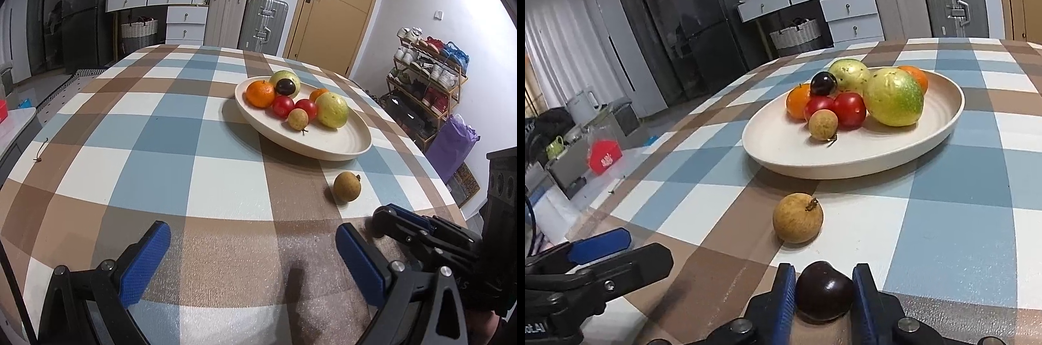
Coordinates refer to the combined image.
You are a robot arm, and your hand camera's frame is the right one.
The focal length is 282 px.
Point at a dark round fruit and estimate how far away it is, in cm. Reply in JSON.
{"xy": [823, 291], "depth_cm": 11.6}
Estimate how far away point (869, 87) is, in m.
0.210
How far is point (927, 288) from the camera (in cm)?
12.1
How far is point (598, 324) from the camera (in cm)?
15.0
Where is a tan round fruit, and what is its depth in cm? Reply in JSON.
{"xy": [798, 217], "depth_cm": 14.9}
